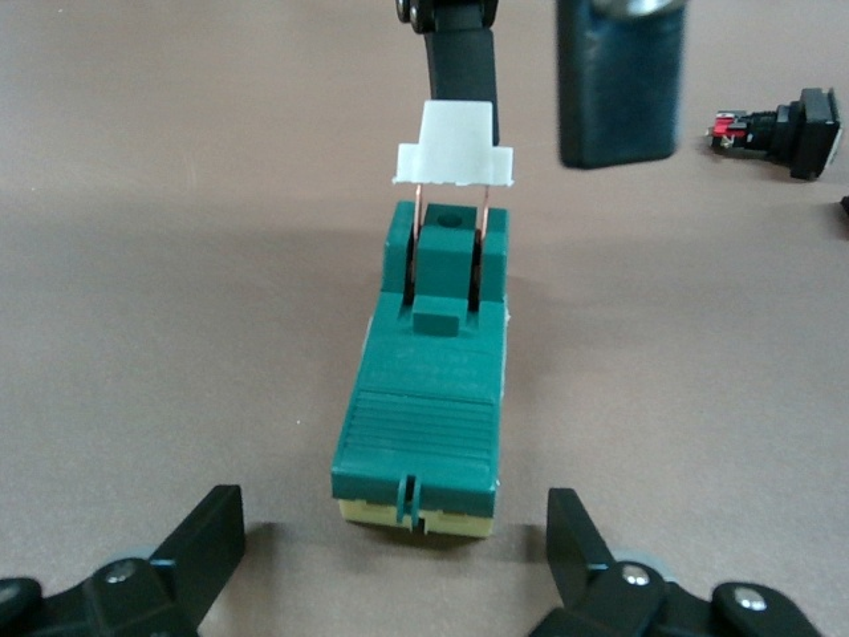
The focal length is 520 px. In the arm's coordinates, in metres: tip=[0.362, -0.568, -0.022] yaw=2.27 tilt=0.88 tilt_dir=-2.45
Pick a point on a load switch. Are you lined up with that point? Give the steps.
Load switch: pixel (425, 384)
Going straight down, the gripper lands at: (396, 518)
Offset right in the picture ≈ 0.009 m
Offset up in the picture ≈ 0.022 m
Picture right, in the arm's axes = (cos(yaw), sin(yaw)) = (cos(2.27), sin(2.27)) = (-0.644, 0.765)
Picture up, in the arm's axes = (-sin(yaw), cos(yaw)) = (-0.765, -0.644)
Move = offset right · picture right + offset up · picture up = 0.009 · (-0.644, 0.765) + 0.022 · (-0.765, -0.644) = (-0.023, -0.007) m
Target = tip + move = (0.362, -0.568) + (-0.023, -0.007) = (0.339, -0.575) m
Distance to move = √((-0.023)² + (-0.007)²) = 0.024 m
Lined up (within 0.02 m)? 0.024 ≥ 0.02, so no
